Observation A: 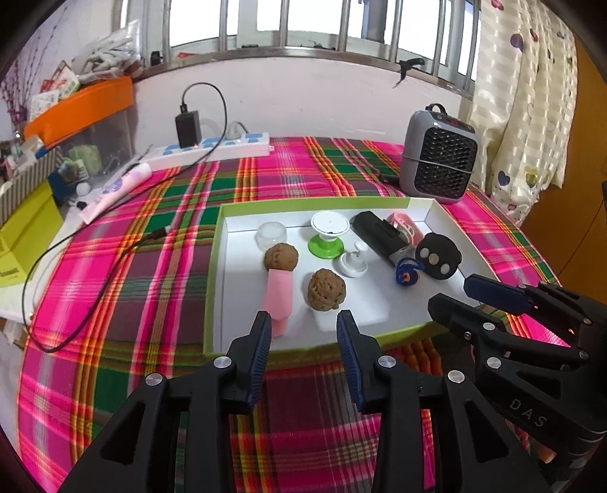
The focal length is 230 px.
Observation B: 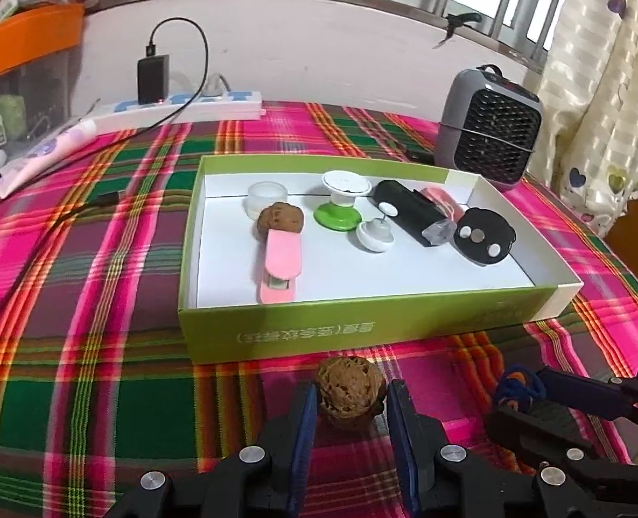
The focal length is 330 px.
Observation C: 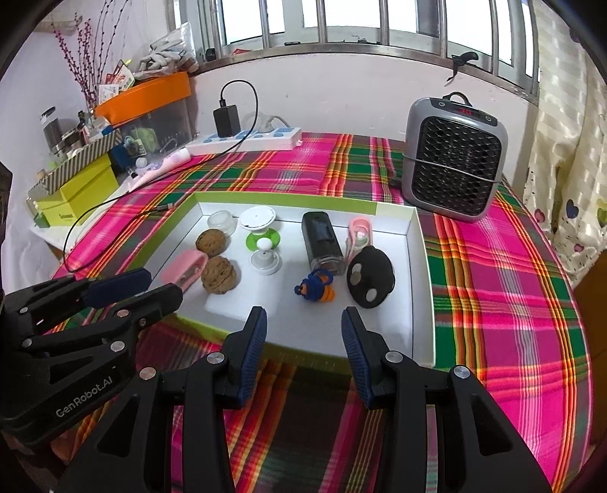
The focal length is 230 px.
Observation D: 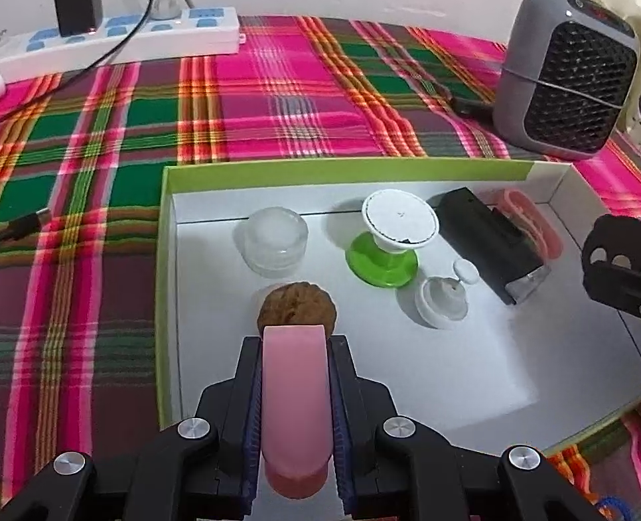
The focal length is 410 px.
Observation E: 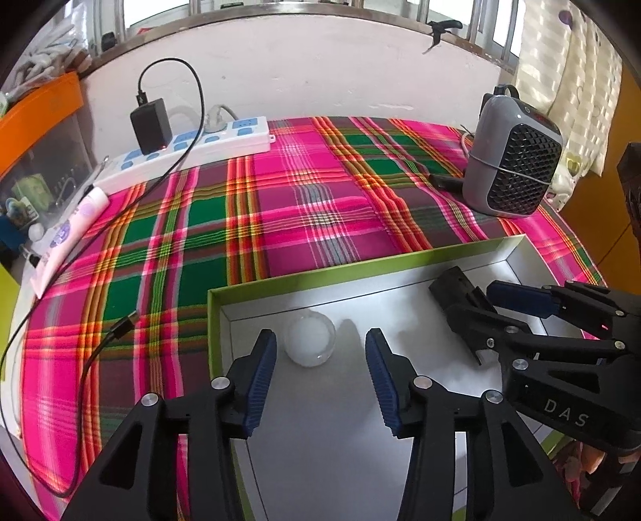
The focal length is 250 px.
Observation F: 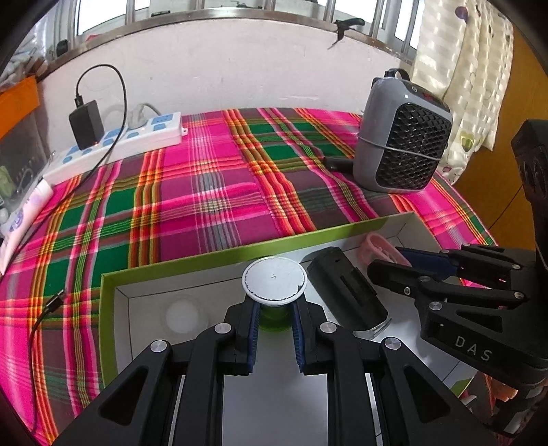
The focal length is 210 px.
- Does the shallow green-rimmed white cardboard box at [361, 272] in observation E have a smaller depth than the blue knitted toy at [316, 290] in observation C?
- Yes
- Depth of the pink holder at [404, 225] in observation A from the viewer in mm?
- 228 millimetres
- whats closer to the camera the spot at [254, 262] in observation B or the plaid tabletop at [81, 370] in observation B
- The plaid tabletop at [81, 370] in observation B
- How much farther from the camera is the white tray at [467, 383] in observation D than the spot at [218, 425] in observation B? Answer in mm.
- 42 millimetres
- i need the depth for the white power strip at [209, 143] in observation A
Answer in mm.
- 366 millimetres
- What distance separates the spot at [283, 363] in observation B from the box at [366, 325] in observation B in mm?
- 41 millimetres
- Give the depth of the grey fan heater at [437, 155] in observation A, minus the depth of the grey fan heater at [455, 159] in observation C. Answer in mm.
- 65 millimetres
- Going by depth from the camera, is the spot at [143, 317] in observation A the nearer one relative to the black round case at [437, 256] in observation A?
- Yes
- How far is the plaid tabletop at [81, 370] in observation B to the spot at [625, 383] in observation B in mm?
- 266 millimetres
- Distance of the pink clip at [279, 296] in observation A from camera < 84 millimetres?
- No
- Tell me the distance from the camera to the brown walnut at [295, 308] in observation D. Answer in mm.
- 144 millimetres
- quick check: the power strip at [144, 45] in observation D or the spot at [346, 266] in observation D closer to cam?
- The spot at [346, 266] in observation D
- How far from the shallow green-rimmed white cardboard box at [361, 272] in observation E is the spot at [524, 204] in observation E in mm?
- 216 millimetres
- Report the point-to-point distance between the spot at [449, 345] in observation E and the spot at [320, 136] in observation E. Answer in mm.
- 293 millimetres
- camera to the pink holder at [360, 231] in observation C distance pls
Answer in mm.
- 200 millimetres
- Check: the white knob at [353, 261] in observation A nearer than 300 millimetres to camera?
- Yes
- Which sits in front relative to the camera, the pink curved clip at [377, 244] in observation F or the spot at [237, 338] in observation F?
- The spot at [237, 338] in observation F
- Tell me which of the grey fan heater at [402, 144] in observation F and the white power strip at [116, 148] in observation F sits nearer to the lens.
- The grey fan heater
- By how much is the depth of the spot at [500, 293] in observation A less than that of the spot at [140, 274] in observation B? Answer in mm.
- 56 millimetres
